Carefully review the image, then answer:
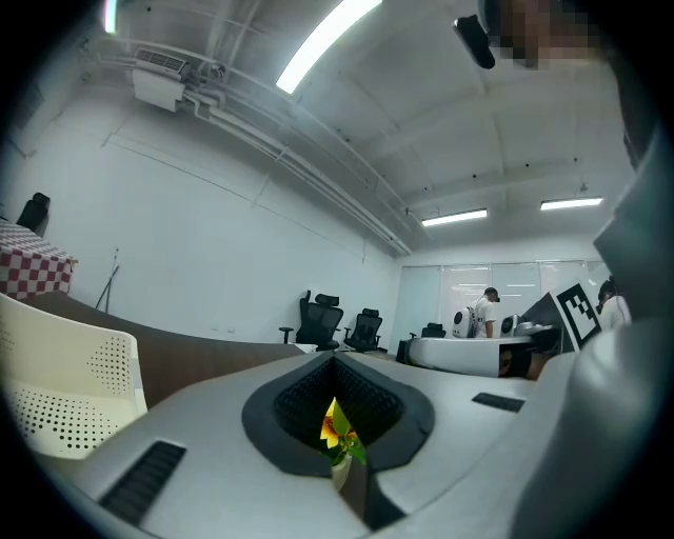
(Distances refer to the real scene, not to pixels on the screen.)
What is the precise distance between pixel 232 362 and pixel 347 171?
131.30 inches

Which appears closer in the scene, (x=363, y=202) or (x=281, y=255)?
(x=281, y=255)

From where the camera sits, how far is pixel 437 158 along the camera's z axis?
217.0 cm

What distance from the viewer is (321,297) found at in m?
2.10

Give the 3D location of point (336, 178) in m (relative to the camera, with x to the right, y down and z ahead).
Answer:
(0.006, -1.733, 2.791)

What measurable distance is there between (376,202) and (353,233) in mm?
1040

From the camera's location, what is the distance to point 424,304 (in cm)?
334.0

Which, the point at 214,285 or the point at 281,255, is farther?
the point at 281,255

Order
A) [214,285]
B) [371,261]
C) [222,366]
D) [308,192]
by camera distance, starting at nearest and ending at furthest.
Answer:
1. [222,366]
2. [214,285]
3. [308,192]
4. [371,261]

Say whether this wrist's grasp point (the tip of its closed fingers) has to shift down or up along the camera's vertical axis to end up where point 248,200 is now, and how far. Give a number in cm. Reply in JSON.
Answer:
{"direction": "up", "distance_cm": 100.3}

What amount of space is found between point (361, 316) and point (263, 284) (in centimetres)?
184.7

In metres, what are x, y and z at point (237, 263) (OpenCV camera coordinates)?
(-1.275, -0.068, 1.861)

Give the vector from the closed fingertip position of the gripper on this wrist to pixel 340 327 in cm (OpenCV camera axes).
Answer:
(7.8, 107.5, 281.0)

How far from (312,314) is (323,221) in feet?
5.35

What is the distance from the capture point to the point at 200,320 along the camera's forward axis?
1527 mm

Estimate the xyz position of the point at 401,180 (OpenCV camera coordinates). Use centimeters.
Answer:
(136.7, -184.8, 292.5)

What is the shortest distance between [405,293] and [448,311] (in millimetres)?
1091

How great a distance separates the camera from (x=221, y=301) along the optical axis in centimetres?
171.4

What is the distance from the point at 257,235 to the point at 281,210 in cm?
55.5

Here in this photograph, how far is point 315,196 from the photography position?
2.66m

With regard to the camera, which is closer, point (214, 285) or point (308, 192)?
point (214, 285)

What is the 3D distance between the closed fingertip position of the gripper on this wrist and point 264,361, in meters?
0.59

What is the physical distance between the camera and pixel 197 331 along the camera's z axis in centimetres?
148.9

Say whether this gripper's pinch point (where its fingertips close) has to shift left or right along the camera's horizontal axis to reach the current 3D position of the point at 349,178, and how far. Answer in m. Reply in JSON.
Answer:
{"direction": "right", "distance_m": 0.254}

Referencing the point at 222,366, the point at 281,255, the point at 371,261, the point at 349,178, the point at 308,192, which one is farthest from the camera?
the point at 371,261

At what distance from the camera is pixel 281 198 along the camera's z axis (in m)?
2.26

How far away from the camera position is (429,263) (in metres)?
3.55
